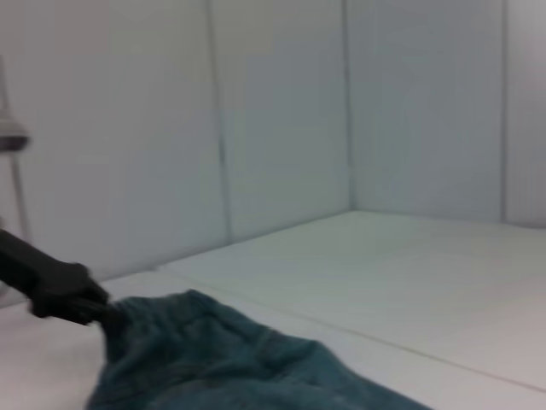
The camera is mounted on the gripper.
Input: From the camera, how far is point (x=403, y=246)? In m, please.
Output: 0.968 meters.
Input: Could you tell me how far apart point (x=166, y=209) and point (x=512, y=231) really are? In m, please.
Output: 0.665 meters.
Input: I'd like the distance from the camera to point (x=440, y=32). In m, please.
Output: 1.091 meters.
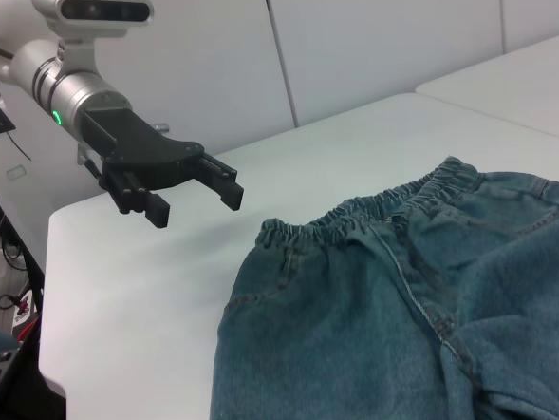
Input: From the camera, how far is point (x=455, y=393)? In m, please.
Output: 0.355 meters.
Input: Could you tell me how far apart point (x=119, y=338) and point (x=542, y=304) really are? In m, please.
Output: 0.349 meters.
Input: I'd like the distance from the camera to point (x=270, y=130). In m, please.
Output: 0.905 meters.
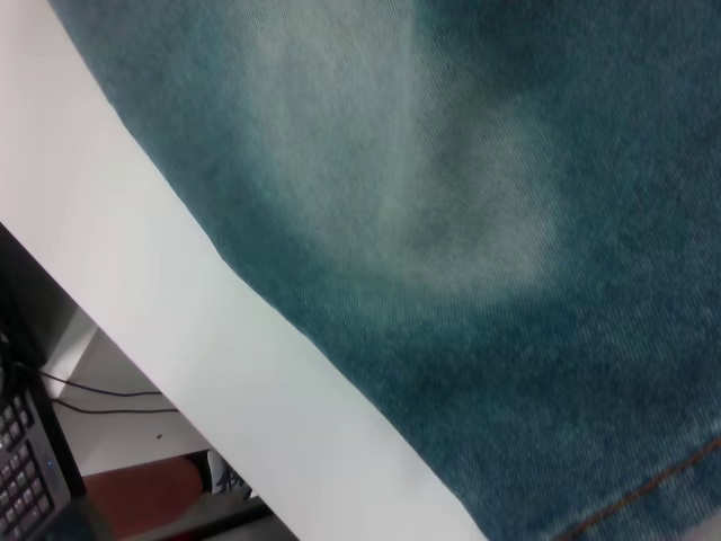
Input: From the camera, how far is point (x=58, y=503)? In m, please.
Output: 0.679 meters.
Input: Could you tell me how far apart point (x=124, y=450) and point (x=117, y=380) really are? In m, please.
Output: 0.127 meters.
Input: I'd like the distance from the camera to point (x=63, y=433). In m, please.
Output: 0.748 meters.
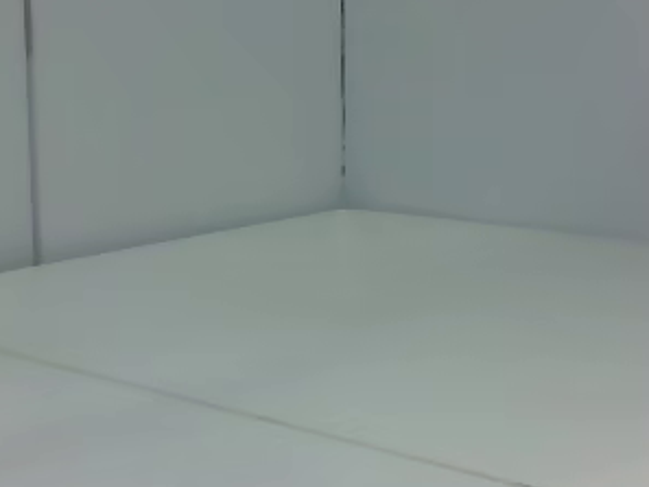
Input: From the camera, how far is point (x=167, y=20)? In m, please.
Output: 1.137 meters.
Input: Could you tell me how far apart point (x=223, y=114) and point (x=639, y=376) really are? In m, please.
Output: 0.556 meters.
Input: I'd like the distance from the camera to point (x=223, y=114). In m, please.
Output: 1.206 meters.
